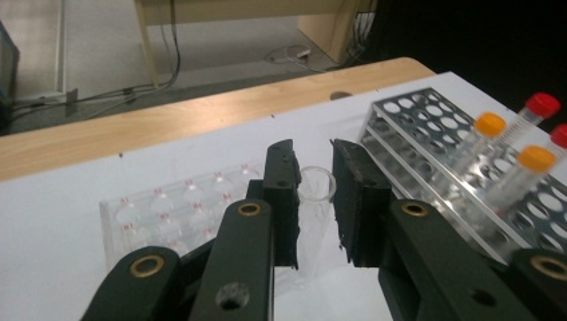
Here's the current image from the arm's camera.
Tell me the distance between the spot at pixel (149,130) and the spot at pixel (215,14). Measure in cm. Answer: 120.6 cm.
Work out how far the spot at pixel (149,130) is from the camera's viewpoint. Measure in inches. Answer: 15.6 in.
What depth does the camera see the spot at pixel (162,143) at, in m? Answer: 0.355 m.
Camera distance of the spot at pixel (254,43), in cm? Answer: 203.5 cm.
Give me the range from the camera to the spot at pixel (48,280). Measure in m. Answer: 0.238 m.
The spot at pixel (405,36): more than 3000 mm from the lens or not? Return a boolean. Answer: False
